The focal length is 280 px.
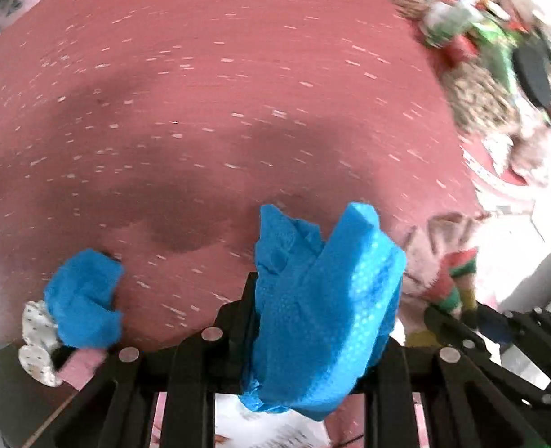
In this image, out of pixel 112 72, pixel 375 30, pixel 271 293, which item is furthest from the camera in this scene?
pixel 375 30

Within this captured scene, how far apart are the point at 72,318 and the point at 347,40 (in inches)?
12.61

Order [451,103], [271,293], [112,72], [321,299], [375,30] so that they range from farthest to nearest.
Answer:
1. [451,103]
2. [375,30]
3. [112,72]
4. [271,293]
5. [321,299]

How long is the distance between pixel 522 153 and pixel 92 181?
0.715 m

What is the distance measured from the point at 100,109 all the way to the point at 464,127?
0.531m

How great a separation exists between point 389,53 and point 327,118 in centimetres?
10.3

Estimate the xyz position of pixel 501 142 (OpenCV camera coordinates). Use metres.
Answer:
(0.480, -0.168, 0.422)

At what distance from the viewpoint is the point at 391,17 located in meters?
0.212

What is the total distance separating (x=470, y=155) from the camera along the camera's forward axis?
1.404 feet

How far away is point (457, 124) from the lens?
390mm

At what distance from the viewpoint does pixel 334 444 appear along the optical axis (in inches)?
8.33

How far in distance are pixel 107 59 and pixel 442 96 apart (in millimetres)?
328

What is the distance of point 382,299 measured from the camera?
0.198 ft

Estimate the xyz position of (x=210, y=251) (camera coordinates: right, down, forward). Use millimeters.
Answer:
(-48, 20, 201)

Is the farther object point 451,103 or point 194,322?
point 451,103

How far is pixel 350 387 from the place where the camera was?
62mm

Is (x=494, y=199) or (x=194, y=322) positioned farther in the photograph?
(x=494, y=199)

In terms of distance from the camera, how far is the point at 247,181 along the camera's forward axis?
0.665 feet

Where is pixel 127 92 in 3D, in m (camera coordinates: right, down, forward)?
(-0.127, -0.109, 0.192)

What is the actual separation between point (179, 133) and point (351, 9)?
0.209m

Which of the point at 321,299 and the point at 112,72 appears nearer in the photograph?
the point at 321,299

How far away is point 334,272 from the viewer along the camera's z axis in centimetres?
6.6

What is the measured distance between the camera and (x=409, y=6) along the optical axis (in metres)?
0.376
